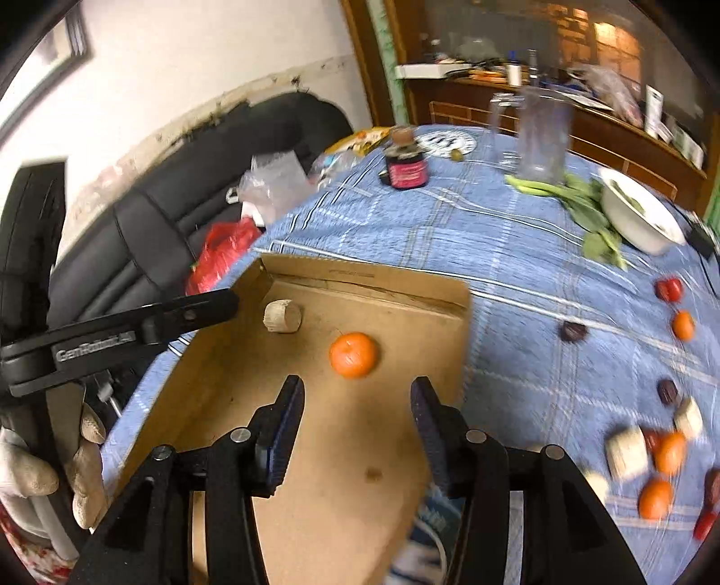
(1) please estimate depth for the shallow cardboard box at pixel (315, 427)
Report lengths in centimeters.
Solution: 18.2 centimeters.
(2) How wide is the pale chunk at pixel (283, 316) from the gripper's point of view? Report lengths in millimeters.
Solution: 34 millimeters.
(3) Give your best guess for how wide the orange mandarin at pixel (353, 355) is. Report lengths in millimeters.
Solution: 36 millimeters.
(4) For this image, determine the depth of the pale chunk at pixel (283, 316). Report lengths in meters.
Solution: 0.220 meters.
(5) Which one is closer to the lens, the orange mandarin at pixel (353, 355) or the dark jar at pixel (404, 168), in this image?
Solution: The orange mandarin.
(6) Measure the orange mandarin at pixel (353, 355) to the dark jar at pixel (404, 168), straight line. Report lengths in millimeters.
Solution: 266 millimeters.
